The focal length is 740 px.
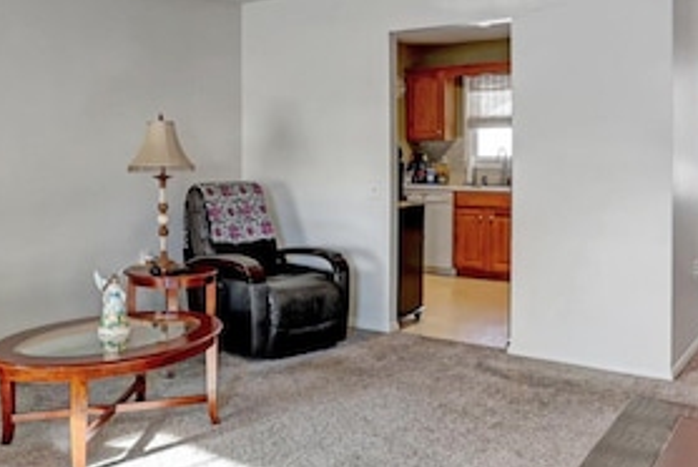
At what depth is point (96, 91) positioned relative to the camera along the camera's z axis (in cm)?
445

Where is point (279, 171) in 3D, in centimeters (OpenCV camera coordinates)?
(-54, -47, 558)

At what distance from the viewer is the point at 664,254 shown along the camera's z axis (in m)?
4.33

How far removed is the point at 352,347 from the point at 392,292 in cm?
62

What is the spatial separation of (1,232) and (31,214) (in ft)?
0.73

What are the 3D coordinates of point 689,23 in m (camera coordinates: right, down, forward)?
(1.89, -1.22, 4.59)

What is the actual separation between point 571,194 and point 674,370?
105 centimetres

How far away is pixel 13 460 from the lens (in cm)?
282

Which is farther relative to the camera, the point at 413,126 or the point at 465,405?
the point at 413,126

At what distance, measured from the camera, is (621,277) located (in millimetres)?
4468

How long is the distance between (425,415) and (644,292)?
1.54m

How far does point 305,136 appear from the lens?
5425 mm

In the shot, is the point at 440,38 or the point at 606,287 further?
the point at 440,38

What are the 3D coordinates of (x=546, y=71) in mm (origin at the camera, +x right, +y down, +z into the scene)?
(1108, -962, 4558)

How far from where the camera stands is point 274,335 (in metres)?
4.30

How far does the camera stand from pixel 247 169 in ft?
18.7

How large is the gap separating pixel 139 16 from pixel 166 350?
8.84 ft

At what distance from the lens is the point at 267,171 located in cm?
563

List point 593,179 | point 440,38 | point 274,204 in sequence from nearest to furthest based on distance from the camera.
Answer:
point 593,179
point 274,204
point 440,38

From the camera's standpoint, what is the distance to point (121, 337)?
302 cm

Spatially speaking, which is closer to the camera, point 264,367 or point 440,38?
point 264,367

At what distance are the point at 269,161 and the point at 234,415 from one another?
255cm

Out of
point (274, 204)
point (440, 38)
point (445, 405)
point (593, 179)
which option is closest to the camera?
point (445, 405)
